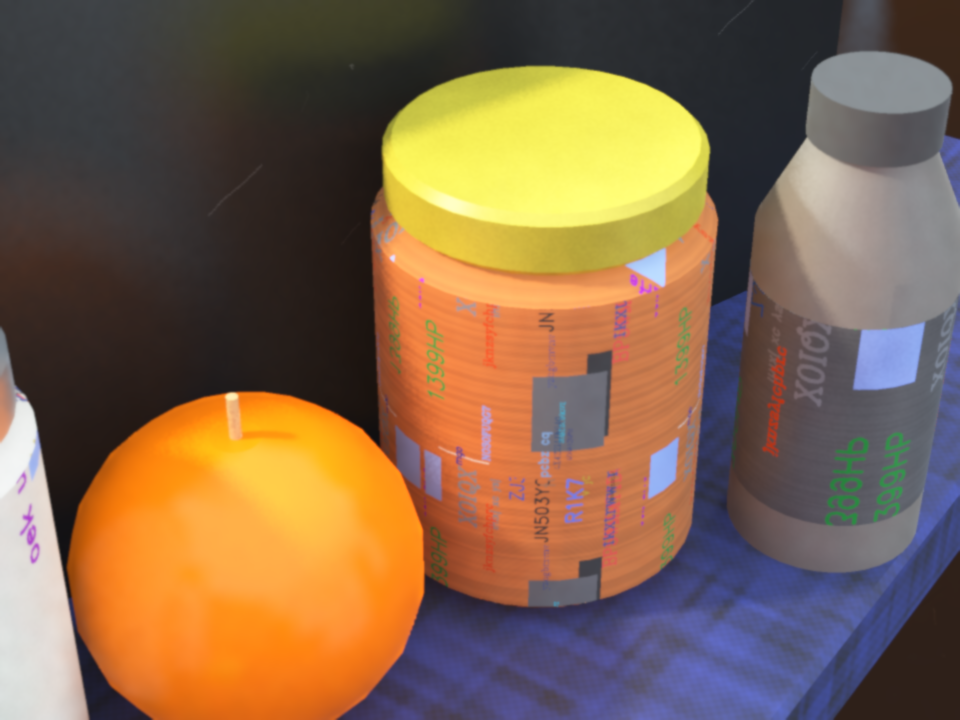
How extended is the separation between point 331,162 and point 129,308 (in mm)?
58

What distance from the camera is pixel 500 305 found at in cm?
37.6

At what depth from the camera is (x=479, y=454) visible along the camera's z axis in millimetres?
400

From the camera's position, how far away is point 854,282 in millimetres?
394

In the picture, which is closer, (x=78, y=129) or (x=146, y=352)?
(x=78, y=129)

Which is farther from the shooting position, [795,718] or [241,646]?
[795,718]

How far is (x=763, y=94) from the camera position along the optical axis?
0.507 metres

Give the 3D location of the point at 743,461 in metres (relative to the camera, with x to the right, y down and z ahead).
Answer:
(0.065, 0.025, 0.442)

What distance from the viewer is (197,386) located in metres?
0.428

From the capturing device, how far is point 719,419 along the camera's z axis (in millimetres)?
492

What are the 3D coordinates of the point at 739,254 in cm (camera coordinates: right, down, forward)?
(7.7, -3.1, 53.5)

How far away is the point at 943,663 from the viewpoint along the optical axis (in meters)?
1.286

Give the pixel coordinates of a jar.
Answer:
(544, 328)

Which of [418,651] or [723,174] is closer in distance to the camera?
[418,651]

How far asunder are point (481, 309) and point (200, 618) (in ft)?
0.282

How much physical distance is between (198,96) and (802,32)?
0.634ft

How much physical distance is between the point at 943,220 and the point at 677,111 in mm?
63

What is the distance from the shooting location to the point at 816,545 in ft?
1.435
